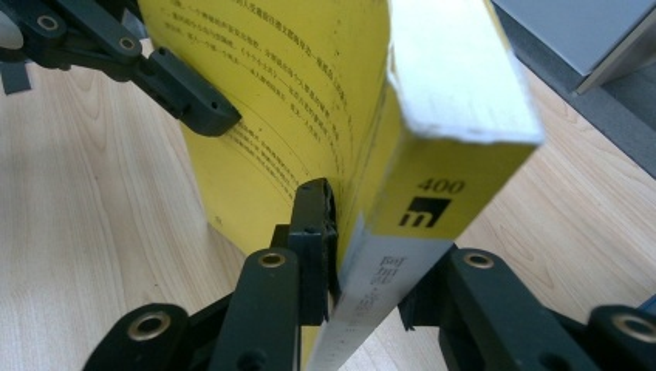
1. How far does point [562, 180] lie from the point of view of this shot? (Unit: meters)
0.328 meters
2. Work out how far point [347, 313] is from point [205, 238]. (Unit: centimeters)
20.7 centimeters
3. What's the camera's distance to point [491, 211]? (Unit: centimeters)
30.1 centimeters
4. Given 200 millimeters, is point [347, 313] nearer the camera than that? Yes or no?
Yes
